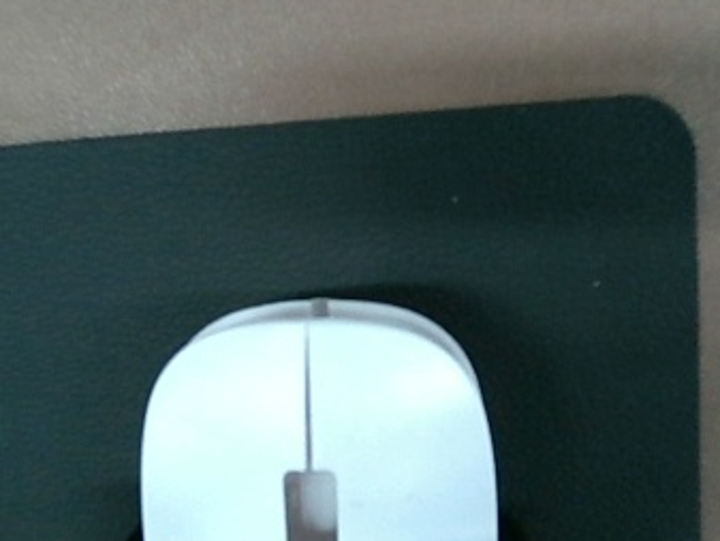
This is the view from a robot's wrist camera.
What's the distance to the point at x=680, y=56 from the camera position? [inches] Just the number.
5.6
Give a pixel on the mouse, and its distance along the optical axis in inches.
x=310, y=522, 5.0 inches
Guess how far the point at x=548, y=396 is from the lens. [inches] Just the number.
5.9
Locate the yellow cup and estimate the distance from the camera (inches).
not in the image
